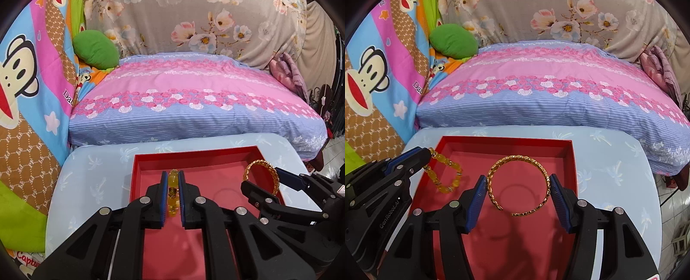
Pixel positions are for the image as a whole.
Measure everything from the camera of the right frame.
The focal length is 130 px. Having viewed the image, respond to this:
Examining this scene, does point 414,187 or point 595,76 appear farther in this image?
point 595,76

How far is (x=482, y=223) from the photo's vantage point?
0.570 ft

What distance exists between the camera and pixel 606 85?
0.343 meters

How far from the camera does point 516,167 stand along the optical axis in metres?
0.232

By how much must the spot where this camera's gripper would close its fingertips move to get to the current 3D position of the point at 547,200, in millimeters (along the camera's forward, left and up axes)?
(59, -44, -49)

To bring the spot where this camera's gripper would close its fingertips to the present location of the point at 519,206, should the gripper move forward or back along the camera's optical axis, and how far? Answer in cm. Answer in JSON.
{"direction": "forward", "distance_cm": 5.9}

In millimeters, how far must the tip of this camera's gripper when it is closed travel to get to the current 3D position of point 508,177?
95

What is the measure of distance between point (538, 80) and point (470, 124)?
237 mm

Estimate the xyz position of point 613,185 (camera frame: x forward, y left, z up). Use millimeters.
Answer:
(183, -167, -71)

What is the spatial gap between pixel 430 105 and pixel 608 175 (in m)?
0.510

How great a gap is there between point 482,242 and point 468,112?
12.07 inches

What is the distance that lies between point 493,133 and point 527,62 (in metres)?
0.384

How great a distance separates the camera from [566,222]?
63 millimetres

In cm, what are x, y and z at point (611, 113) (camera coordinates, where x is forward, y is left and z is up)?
(26.6, -23.3, 7.9)

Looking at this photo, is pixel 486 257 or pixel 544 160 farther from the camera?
pixel 544 160

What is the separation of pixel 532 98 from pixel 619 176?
25.5cm

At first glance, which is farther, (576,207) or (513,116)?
(513,116)

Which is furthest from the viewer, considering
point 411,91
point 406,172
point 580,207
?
point 411,91

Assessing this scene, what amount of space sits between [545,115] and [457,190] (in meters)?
0.248

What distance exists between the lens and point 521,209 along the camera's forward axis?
0.185m

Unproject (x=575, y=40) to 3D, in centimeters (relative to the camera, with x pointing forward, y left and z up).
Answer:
(68.8, -41.9, 76.6)

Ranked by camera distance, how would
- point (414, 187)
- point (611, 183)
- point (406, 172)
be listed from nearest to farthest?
1. point (406, 172)
2. point (611, 183)
3. point (414, 187)

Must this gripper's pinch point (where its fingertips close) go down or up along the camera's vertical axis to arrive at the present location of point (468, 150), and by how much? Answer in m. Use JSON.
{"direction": "up", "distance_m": 0.024}

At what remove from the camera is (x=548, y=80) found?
36.3cm

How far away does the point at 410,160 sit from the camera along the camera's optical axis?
0.097 metres

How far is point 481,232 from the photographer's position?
165 millimetres

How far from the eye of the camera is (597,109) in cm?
27.4
